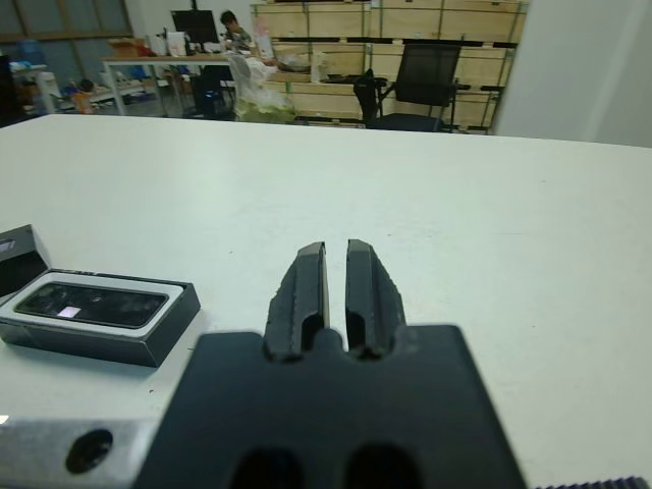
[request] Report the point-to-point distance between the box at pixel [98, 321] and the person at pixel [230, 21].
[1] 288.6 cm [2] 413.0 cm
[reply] 2
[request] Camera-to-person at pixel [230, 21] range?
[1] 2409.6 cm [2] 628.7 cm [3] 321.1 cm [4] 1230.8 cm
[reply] 3
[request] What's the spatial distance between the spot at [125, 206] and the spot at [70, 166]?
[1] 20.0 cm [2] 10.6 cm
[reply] 1
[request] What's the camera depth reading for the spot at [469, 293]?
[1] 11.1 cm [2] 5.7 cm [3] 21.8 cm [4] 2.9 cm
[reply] 3
